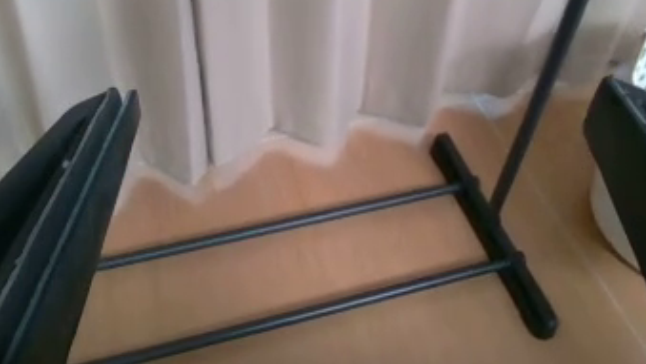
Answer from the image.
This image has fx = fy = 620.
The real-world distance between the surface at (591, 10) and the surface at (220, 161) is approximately 753 millimetres.
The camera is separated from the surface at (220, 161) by 1087 millimetres.
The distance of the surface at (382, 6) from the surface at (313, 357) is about 571 millimetres.
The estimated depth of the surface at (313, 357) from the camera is 933 millimetres.
